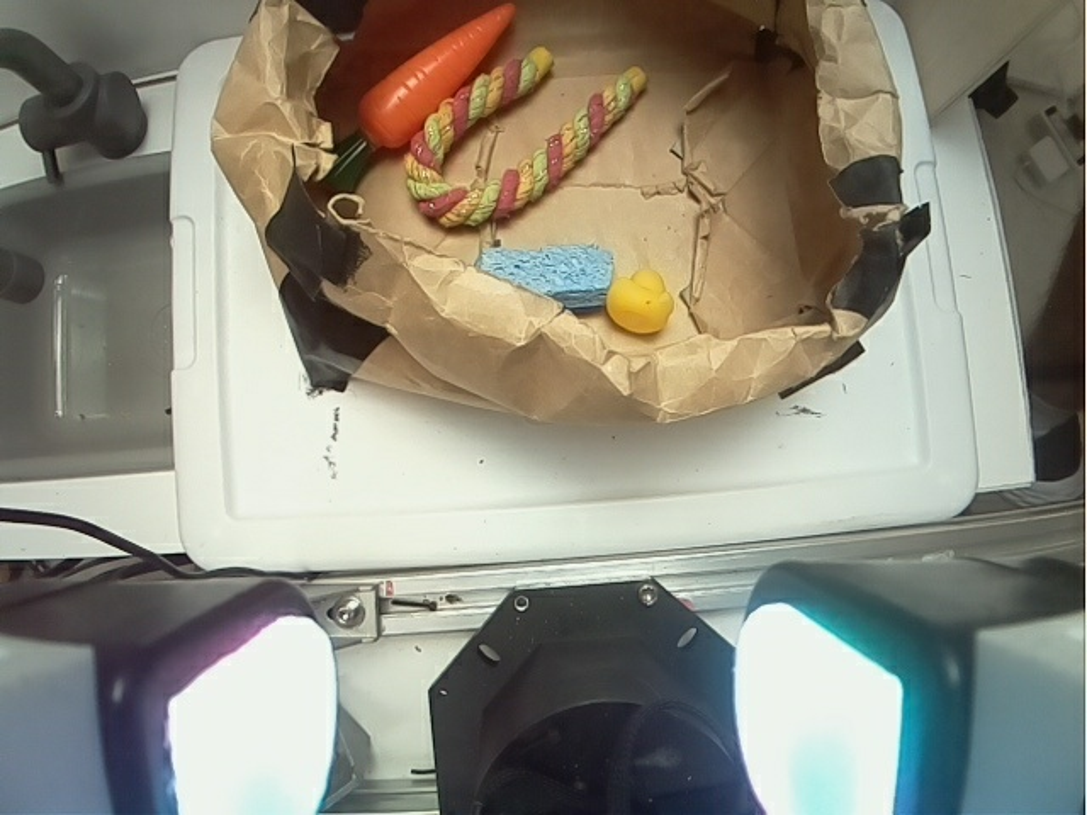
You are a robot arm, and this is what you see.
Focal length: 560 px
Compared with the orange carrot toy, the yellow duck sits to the right in the photo.
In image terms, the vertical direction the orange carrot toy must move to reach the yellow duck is down.
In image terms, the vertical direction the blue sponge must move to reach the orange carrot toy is up.
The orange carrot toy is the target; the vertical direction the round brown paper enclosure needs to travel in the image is up.
